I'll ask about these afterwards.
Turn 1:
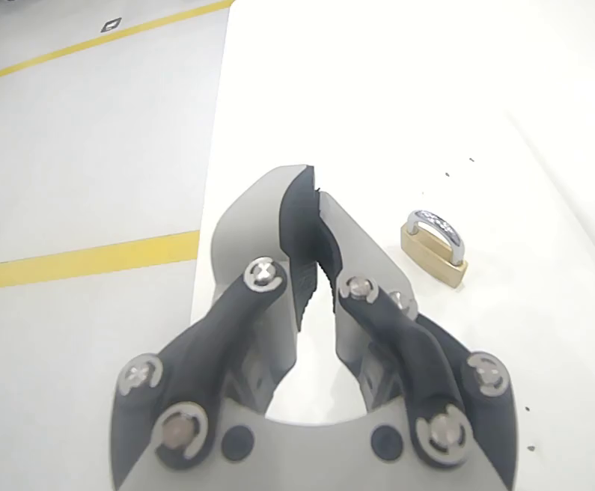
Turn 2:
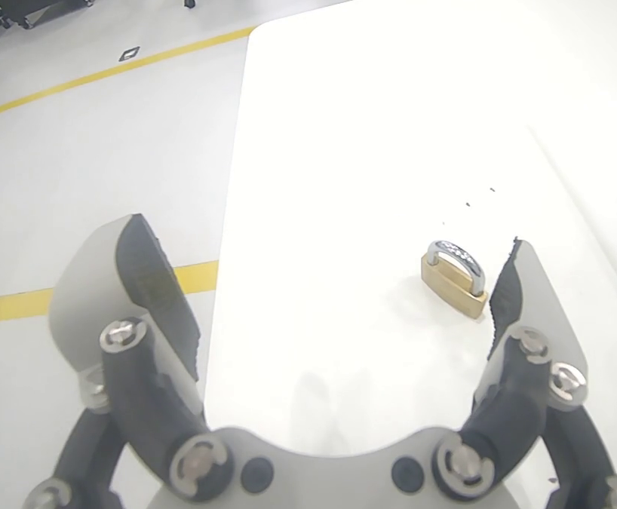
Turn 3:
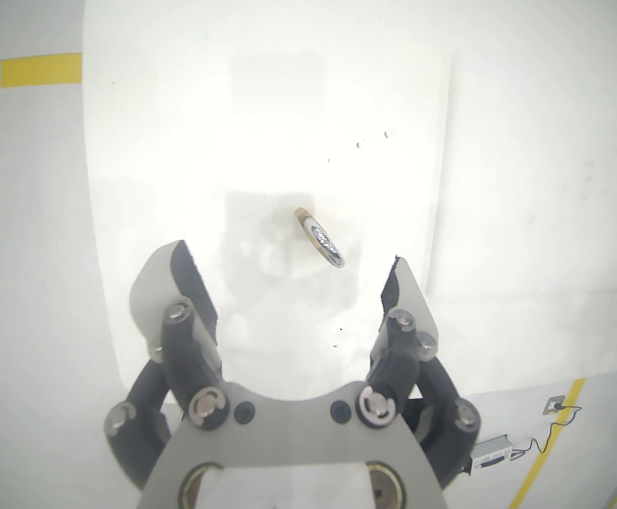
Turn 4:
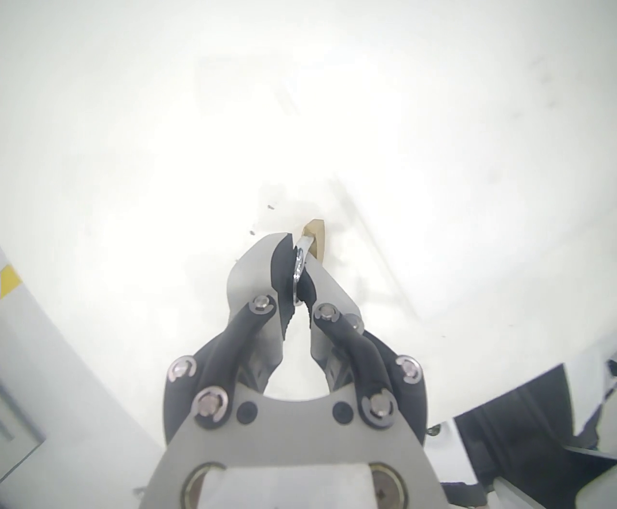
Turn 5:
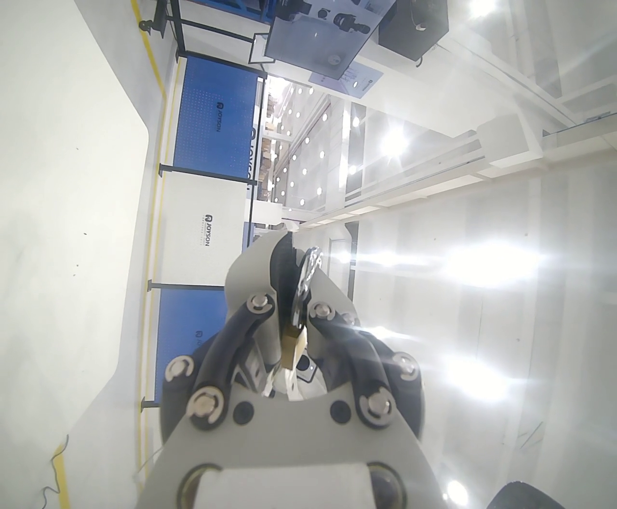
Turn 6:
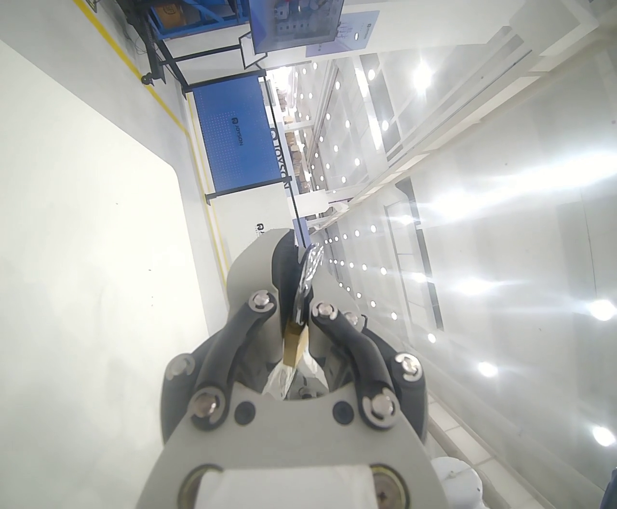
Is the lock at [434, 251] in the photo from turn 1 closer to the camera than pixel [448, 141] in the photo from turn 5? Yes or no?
yes
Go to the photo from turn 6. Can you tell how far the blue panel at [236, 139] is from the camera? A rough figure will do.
3.24 m
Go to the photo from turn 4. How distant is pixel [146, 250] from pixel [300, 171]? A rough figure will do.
0.13 m
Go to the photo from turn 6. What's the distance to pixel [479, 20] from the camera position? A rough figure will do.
2.91 m
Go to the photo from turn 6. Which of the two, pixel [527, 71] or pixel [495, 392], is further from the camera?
pixel [495, 392]
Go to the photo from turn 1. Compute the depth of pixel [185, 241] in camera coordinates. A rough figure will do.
1.18 m
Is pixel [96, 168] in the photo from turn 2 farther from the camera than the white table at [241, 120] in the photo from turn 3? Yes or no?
yes
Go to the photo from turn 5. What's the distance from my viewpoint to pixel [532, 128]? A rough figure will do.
3.39 m
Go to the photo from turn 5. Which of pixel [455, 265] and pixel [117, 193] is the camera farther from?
pixel [455, 265]
